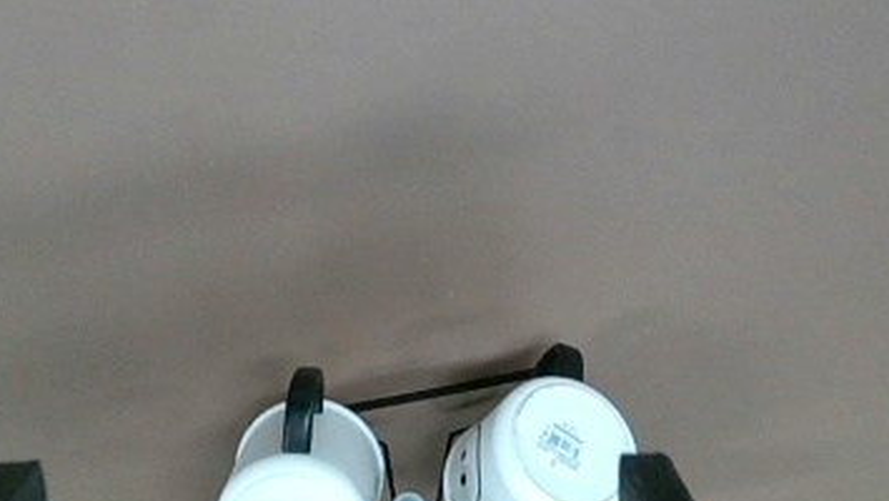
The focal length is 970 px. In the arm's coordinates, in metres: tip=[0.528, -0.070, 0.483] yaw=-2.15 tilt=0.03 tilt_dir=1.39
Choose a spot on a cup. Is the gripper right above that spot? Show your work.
Cup: pixel (529, 479)
Going straight down, the gripper lands at: (397, 119)
Gap right in the image ≈ 0.071 m
Gap up in the image ≈ -0.177 m
Image right, in the arm's axes = (cos(yaw), sin(yaw)) = (cos(-2.15), sin(-2.15)) = (-0.547, -0.837)
Image up, in the arm's axes = (-sin(yaw), cos(yaw)) = (0.837, -0.547)
Move = gap right × image right + gap up × image up = 0.071 × (-0.547, -0.837) + (-0.177) × (0.837, -0.547) = (-0.187, 0.037) m
Goal = tip + move = (0.528, -0.070) + (-0.187, 0.037) = (0.341, -0.033) m
Distance to move = √((-0.187)² + 0.037²) = 0.191 m
Lined up (within 0.02 m)? 0.191 ≥ 0.02, so no
